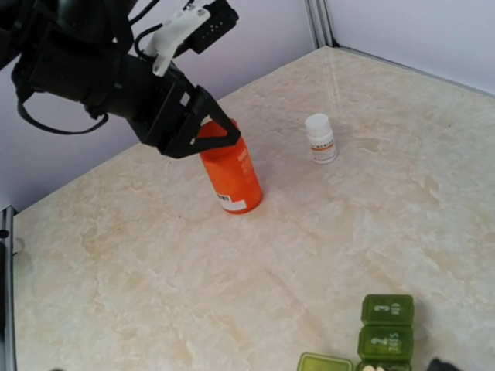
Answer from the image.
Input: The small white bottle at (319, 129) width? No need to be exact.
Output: I'd estimate 3cm.
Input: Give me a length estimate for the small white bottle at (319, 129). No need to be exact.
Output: It comes to about 7cm.
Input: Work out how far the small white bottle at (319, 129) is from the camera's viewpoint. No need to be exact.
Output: It's roughly 47cm from the lens.
